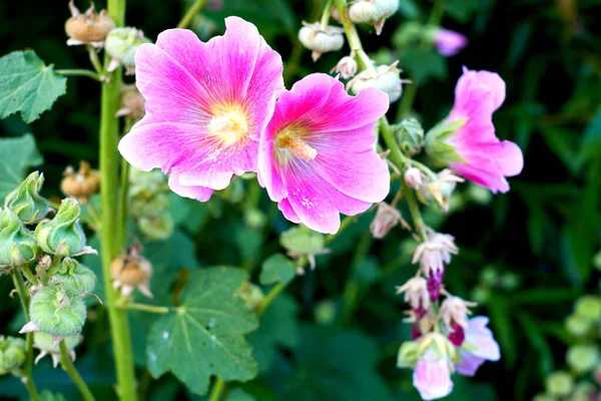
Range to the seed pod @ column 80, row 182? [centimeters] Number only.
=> 65.7
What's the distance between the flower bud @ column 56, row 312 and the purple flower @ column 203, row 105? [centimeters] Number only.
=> 12.7
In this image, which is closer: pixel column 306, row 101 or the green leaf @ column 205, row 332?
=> pixel column 306, row 101
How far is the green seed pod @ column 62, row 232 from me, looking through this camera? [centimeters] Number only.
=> 51.7
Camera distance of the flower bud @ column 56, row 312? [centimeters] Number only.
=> 51.7
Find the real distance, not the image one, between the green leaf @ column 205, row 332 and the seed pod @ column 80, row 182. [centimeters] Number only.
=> 11.1
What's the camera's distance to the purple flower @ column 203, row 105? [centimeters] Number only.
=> 57.2
